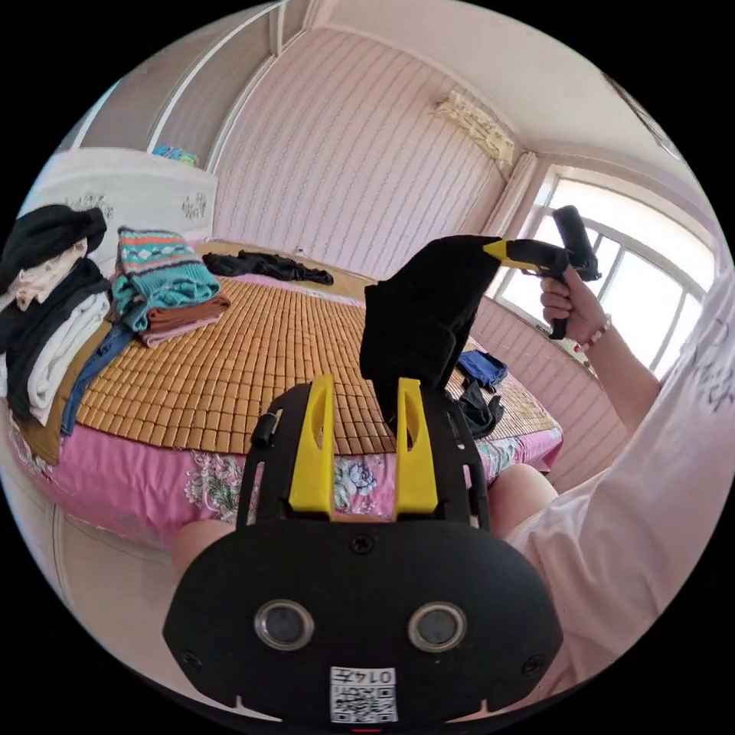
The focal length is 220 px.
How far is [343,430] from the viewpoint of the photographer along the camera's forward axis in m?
0.513

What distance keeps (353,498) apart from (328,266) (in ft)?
7.114

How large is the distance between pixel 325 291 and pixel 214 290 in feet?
2.923

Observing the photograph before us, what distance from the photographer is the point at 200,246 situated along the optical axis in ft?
4.219

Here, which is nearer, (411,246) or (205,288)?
(205,288)

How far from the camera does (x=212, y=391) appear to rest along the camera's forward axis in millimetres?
427

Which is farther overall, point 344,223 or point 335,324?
point 344,223

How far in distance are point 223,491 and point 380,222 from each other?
8.688ft

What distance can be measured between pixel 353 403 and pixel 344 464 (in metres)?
0.195

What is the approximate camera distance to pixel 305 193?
5.478ft

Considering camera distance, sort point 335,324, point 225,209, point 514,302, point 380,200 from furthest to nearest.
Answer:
point 514,302 → point 380,200 → point 225,209 → point 335,324

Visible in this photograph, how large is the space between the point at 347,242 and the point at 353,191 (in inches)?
23.05

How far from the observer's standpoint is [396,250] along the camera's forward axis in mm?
2346

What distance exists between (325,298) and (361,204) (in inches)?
59.69

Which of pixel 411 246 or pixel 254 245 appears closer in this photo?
pixel 254 245

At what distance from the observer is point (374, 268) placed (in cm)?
242.3

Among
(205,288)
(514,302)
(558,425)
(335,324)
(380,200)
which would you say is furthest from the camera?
(514,302)

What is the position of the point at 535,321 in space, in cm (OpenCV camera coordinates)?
(183.9, -58.7, 194.8)

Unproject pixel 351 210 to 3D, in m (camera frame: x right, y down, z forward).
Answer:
(-0.213, -1.762, 1.913)

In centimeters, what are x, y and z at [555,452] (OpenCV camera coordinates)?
(129.1, 54.6, 111.3)

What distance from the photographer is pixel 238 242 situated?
5.693 feet

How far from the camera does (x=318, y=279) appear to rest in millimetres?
1450

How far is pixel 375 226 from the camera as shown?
6.873 feet
